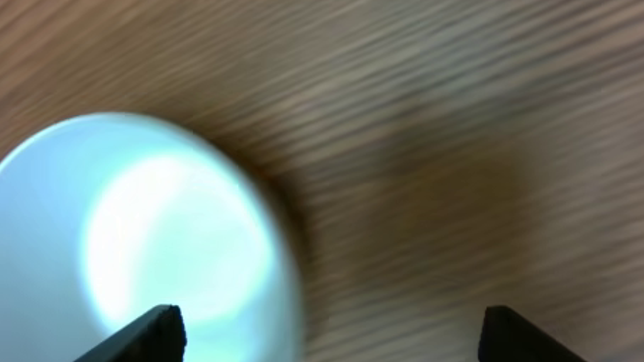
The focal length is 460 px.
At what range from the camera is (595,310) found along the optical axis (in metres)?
0.154

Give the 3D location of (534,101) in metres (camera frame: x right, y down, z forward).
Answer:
(0.071, -0.027, 0.153)

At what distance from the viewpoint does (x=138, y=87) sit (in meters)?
0.187

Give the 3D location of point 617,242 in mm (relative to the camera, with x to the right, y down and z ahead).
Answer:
(97, 20, 151)

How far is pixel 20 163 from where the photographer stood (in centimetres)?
15.1

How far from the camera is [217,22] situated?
0.577ft

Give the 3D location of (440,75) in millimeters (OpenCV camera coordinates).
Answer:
(41, -37, 159)

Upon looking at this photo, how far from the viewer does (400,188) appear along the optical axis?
16.6 centimetres

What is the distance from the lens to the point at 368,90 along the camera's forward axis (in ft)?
0.541

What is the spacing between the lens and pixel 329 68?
16.8cm

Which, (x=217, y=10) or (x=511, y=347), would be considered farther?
(x=217, y=10)

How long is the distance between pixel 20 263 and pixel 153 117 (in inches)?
2.88

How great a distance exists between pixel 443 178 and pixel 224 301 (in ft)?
0.320

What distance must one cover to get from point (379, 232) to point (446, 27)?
76 millimetres

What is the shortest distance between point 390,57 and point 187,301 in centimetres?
12.5

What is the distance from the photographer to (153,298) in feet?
0.631

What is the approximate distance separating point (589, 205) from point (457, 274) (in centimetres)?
4.9

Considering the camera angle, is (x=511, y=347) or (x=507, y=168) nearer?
(x=511, y=347)

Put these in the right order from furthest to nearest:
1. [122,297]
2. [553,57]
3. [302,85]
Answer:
[122,297] > [302,85] > [553,57]

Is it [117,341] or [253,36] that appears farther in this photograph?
[253,36]

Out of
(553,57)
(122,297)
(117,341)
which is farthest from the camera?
(122,297)

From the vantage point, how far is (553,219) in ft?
0.507

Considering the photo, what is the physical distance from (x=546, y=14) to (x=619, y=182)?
60 mm
